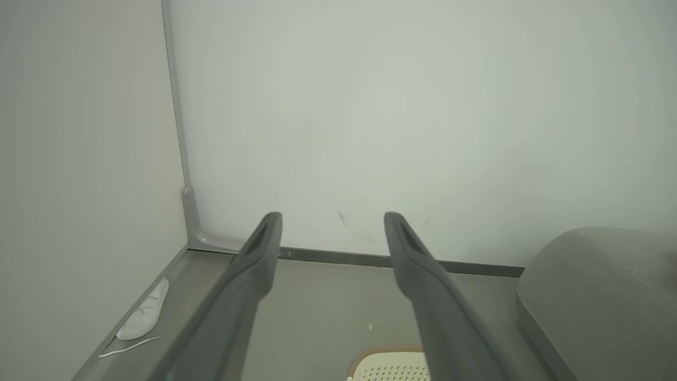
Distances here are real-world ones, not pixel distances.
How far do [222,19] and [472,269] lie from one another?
100.2cm

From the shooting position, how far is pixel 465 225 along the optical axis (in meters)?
0.784

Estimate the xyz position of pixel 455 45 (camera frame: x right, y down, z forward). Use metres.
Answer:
(0.263, -0.309, 0.575)

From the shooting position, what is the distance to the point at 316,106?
638mm

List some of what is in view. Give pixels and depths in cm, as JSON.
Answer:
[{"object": "basket", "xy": [365, 360], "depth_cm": 43.3}]

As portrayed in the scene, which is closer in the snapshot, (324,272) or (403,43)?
(403,43)

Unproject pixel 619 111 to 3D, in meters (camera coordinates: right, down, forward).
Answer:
(0.724, -0.181, 0.623)

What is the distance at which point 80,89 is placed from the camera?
0.373m

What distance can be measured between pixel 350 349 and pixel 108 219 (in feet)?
1.841

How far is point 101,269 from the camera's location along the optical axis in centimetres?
44.1

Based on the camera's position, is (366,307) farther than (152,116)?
Yes

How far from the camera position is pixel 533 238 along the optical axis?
2.642 feet

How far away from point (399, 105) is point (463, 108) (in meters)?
0.158

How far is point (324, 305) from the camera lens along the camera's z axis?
688mm

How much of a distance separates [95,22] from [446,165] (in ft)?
2.550

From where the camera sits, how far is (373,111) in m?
0.643

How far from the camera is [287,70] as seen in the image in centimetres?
60.4

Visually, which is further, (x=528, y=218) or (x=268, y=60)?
(x=528, y=218)
